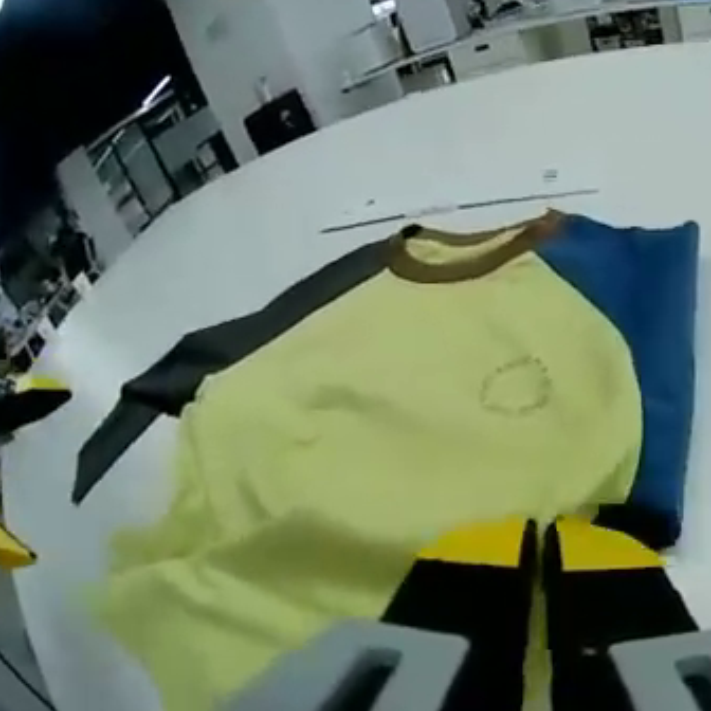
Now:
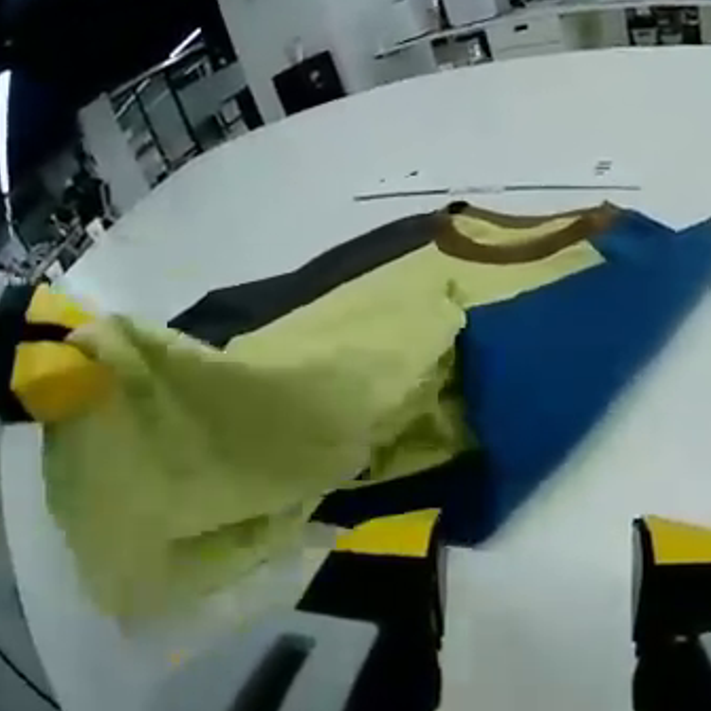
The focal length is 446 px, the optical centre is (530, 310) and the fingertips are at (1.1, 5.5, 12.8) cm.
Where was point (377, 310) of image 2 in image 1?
[338, 340]
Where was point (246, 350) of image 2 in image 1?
[217, 389]
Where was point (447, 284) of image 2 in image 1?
[403, 308]
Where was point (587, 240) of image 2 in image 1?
[532, 249]
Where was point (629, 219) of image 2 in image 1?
[572, 223]
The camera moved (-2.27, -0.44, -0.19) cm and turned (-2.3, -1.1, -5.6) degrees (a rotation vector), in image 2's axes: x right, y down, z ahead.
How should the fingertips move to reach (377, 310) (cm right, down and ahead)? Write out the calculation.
Same point in image 1: (338, 340)
Lens distortion: too large to triangulate
Estimated depth: about 26.9 cm
Right of the camera: about -9.6 cm
Down from the camera: about 0.0 cm
From the fingertips = (right, down, depth) - fingertips = (-9.6, 0.0, 26.9) - (1.1, 5.5, 12.8) = (-10.7, -5.5, 14.1) cm
If I closed now, would that point be between the fingertips? no
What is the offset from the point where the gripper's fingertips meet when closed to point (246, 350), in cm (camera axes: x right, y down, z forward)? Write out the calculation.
Same point in image 1: (217, 389)
Lens distortion: too large to triangulate
Estimated depth: about 25.8 cm
Right of the camera: about -19.3 cm
Down from the camera: about 2.7 cm
From the fingertips = (right, down, depth) - fingertips = (-19.3, 2.7, 25.8) - (1.1, 5.5, 12.8) = (-20.4, -2.8, 13.0) cm
If I closed now, would that point be between the fingertips? no
